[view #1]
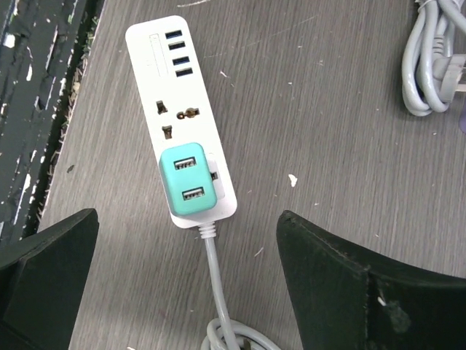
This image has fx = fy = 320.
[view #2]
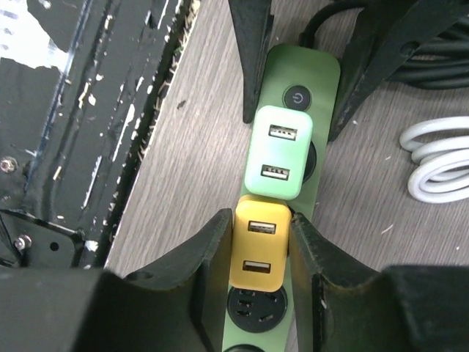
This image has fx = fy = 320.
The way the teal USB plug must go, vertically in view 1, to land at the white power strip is up.
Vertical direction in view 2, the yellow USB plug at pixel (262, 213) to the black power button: up.
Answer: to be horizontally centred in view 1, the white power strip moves right.
